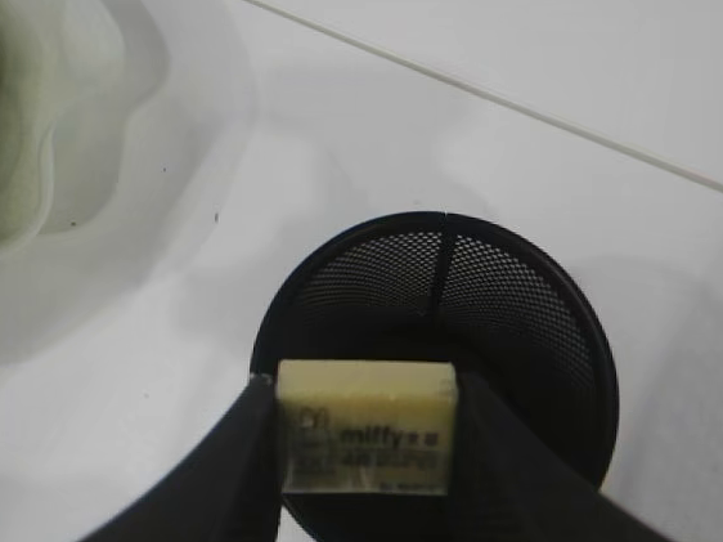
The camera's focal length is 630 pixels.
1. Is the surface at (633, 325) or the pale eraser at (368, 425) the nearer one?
pale eraser at (368, 425)
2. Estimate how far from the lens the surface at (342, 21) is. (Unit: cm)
31.0
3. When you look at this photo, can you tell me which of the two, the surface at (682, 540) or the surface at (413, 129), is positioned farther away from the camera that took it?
surface at (413, 129)
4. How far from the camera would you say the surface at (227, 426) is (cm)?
9.6
